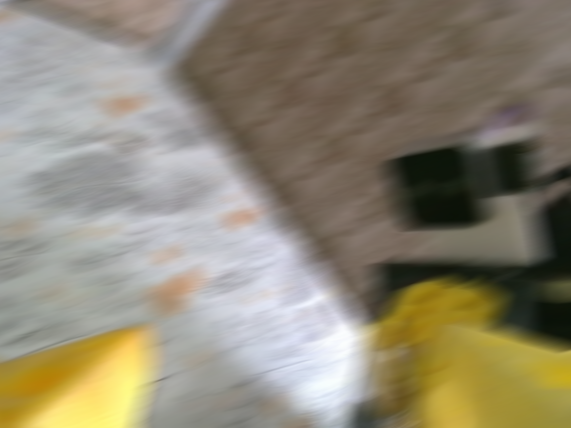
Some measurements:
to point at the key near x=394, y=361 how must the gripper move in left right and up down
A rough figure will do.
About 3 cm right and 2 cm down.
